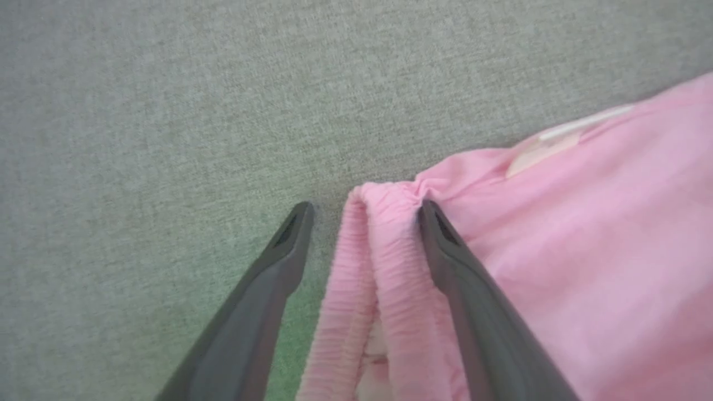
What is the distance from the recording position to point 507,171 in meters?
0.106

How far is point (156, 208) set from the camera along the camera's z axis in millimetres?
109

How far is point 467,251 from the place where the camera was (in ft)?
0.270

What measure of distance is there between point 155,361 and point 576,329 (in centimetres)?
16.1

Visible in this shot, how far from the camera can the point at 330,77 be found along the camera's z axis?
0.107 meters

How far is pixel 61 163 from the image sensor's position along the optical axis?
11.4cm

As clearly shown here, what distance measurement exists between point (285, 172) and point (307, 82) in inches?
1.43

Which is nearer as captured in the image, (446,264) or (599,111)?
(446,264)

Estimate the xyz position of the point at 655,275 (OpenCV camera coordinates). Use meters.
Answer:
(0.108, 0.031, 0.091)

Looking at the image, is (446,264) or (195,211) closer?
(446,264)

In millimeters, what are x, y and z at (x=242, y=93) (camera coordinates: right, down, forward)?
(-44, -39, 110)

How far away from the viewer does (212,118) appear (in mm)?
110

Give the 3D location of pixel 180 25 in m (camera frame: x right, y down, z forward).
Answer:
(-0.073, -0.070, 0.115)

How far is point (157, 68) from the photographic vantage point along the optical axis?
0.373 feet

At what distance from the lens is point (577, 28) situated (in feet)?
0.336

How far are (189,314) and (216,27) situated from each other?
0.384 feet

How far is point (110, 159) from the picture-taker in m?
0.112

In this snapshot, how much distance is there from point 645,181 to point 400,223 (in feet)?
0.320

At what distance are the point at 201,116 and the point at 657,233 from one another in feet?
0.592

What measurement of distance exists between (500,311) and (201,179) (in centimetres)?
11.0
